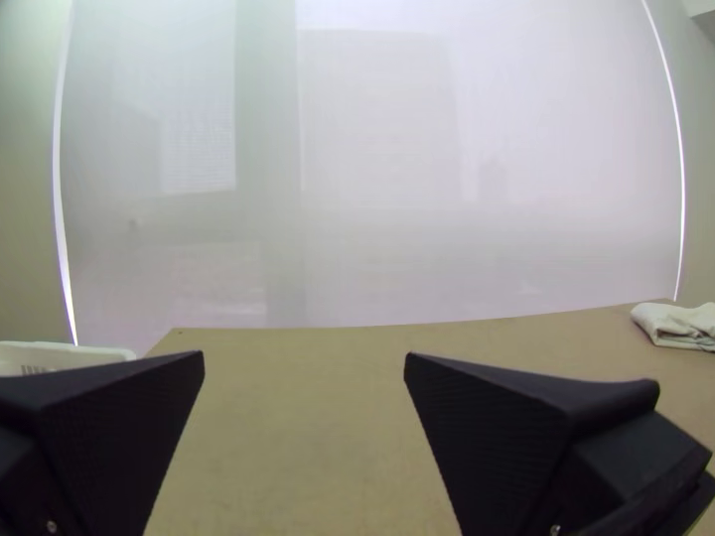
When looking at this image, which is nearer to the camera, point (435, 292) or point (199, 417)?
point (199, 417)

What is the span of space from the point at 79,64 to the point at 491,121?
94.1cm

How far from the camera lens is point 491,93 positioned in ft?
2.074

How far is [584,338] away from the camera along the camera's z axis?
42.5 centimetres

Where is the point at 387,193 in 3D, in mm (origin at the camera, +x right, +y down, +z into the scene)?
(61, -144, 652)

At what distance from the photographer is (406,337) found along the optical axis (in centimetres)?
44.3

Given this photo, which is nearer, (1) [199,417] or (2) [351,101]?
(1) [199,417]

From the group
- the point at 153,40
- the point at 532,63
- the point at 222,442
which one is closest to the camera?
the point at 222,442

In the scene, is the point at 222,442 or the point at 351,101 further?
the point at 351,101

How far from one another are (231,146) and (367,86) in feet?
0.948

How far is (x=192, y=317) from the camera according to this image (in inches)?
25.82

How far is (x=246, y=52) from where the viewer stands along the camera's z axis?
0.554 metres

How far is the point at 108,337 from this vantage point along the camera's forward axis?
64.3 cm

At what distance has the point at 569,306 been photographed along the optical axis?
2.494ft

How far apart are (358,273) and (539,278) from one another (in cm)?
43.5

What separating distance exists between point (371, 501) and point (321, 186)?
1.800 ft

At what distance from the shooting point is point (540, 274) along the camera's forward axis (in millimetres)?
730

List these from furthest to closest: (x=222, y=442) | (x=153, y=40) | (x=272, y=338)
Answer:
(x=153, y=40), (x=272, y=338), (x=222, y=442)

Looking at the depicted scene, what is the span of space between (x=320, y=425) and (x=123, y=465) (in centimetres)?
23.1

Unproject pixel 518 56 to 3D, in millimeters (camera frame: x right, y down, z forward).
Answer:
(394, -482, 619)

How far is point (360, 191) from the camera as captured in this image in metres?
0.646

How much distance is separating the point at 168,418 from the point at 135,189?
2.237 ft

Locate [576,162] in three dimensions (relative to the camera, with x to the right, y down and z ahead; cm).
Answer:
(54.7, -25.4, 68.7)
